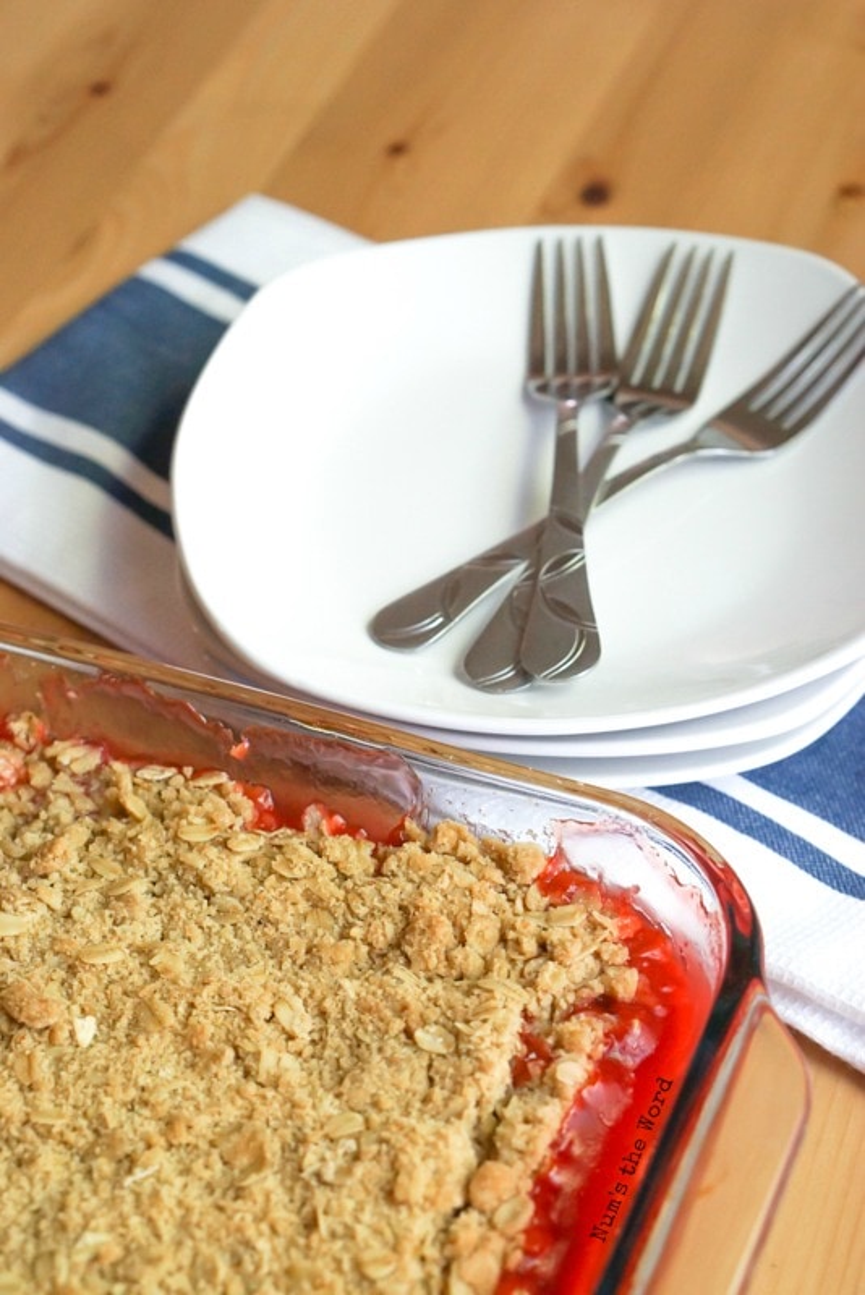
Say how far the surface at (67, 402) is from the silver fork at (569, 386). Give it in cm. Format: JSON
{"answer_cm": 16}

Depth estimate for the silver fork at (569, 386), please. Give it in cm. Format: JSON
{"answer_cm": 71}

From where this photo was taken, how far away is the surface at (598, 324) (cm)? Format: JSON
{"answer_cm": 73}

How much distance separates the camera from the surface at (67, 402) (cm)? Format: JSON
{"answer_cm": 73}

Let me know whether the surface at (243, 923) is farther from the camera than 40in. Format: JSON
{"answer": false}

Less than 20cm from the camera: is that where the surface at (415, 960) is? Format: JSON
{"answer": false}

